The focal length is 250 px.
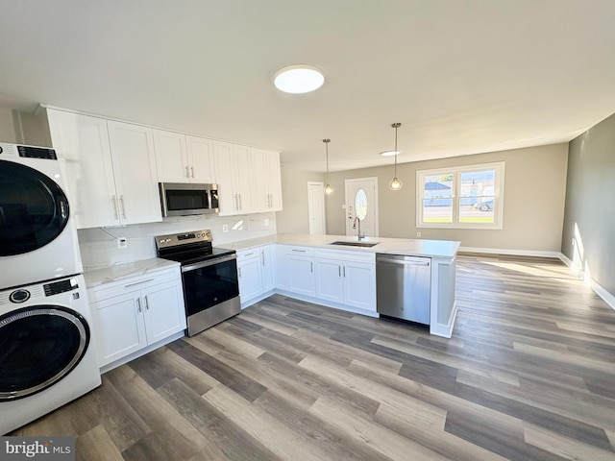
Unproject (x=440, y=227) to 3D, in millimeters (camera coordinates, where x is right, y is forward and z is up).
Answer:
(3440, 6398, 87)

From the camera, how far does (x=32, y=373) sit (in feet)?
5.79

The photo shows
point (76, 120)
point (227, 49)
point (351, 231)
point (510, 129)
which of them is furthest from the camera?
point (351, 231)

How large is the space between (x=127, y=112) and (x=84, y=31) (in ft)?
4.06

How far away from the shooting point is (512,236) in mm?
5656

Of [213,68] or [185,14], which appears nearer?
[185,14]

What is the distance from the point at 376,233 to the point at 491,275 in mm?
3328

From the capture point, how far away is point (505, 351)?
7.78ft

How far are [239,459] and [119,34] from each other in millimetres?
2492

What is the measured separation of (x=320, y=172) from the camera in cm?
766

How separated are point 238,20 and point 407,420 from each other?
103 inches

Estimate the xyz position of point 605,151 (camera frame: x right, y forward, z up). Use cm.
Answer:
(408, 339, 109)

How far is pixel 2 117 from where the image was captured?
219 centimetres

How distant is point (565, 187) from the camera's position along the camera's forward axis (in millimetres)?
5105

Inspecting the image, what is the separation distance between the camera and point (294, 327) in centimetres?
300

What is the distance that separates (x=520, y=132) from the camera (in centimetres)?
375

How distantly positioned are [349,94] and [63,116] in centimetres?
253

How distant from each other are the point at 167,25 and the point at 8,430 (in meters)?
2.82

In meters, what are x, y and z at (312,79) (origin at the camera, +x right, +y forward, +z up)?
(0.04, 1.83, 1.12)

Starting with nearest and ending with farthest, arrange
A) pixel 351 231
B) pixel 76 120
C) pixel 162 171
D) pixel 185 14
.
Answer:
1. pixel 185 14
2. pixel 76 120
3. pixel 162 171
4. pixel 351 231

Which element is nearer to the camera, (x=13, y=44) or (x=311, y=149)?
(x=13, y=44)

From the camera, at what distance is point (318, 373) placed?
7.25 ft

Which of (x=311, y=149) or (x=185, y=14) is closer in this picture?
(x=185, y=14)
